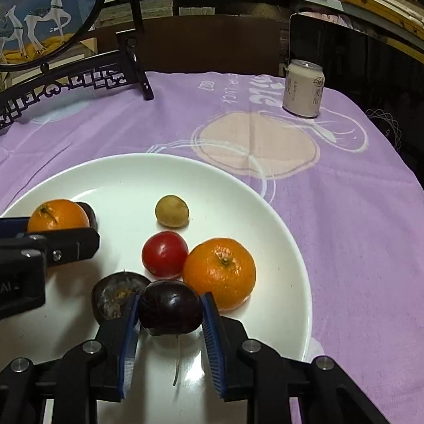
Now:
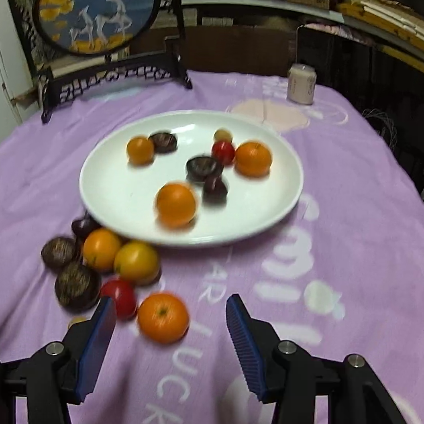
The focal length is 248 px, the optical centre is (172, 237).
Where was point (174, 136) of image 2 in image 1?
[89, 215]
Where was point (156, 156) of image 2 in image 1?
hidden
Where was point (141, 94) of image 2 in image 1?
[87, 111]
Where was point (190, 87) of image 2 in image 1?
[150, 97]
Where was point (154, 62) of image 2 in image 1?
[104, 66]
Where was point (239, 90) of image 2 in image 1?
[217, 97]
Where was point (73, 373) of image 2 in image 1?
on the gripper
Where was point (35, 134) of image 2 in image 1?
out of view
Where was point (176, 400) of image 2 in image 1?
out of view
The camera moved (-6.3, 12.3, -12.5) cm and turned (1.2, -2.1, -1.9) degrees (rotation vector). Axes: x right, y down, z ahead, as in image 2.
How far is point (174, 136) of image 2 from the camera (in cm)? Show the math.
Same point in image 1: (89, 215)
Lens distortion: too large to triangulate
Depth ≈ 32.0 cm
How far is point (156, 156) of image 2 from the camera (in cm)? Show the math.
Same point in image 1: hidden, so can't triangulate
Depth ≈ 32.7 cm
